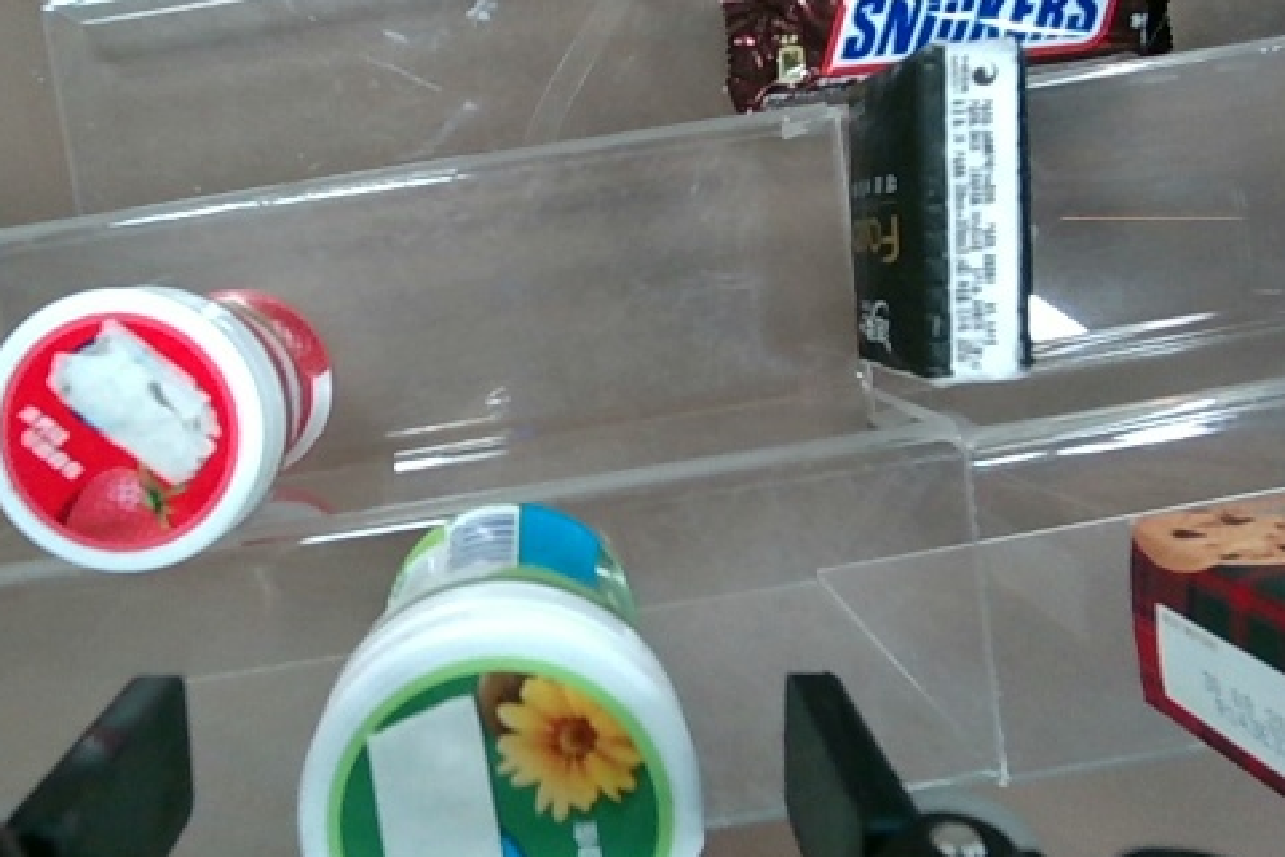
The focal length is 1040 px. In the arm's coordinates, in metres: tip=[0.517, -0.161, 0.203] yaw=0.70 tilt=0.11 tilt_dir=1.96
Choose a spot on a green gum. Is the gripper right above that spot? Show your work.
Green gum: at (499, 772)
Going straight down, the gripper lands at: (491, 688)
Gap right in the picture ≈ 0.002 m
Gap up in the picture ≈ -0.003 m
Picture right, in the arm's axes = (cos(yaw), sin(yaw)) = (cos(0.70), sin(0.70)) = (0.765, 0.644)
Picture up, in the arm's axes = (-sin(yaw), cos(yaw)) = (-0.644, 0.765)
Move = gap right * picture right + gap up * picture up = 0.002 * (0.765, 0.644) + (-0.003) * (-0.644, 0.765) = (0.003, -0.001) m
Goal = tip + move = (0.517, -0.161) + (0.003, -0.001) = (0.520, -0.162) m
Length of the move = sqrt(0.003^2 + (-0.001)^2) = 0.003 m
Lined up (within 0.02 m)? 0.003 < 0.02, so yes
